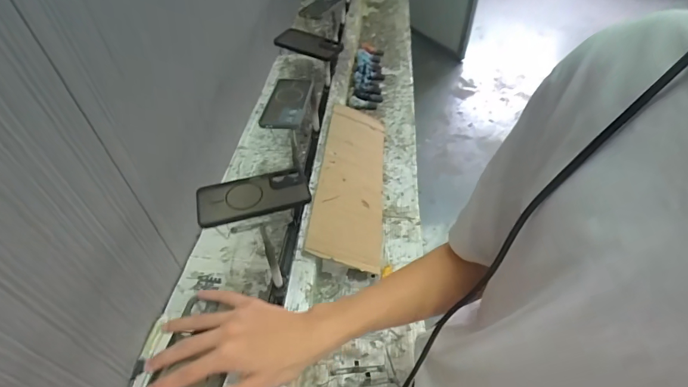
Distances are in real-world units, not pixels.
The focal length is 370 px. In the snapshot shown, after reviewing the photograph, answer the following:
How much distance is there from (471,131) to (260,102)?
1.684 m

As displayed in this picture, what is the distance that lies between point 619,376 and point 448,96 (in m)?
2.622

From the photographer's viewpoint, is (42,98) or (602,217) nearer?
(602,217)

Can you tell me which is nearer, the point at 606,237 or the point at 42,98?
the point at 606,237

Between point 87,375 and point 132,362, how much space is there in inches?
3.79

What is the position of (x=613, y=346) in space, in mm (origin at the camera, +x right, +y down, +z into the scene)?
(149, 85, 207)

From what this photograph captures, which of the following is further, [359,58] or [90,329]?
[359,58]

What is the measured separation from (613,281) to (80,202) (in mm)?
594

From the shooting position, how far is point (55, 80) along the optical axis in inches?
18.22

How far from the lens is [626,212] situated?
205 millimetres

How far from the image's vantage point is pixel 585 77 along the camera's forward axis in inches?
9.88

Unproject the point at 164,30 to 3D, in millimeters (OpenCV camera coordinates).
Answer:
(-491, -447, 1021)

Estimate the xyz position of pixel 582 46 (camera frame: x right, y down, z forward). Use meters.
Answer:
(0.171, -0.105, 0.267)

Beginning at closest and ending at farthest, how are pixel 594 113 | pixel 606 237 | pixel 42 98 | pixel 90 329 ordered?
1. pixel 606 237
2. pixel 594 113
3. pixel 42 98
4. pixel 90 329

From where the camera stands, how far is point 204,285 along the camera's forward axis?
76.1 centimetres

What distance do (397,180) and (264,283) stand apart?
1.622ft

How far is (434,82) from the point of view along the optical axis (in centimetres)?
257.7

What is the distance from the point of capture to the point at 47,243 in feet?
1.506

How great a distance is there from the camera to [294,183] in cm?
56.5

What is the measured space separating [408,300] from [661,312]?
25.0 cm

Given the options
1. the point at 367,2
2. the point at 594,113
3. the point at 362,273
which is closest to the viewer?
the point at 594,113

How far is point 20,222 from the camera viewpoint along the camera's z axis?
1.375 ft

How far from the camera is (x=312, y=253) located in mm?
798
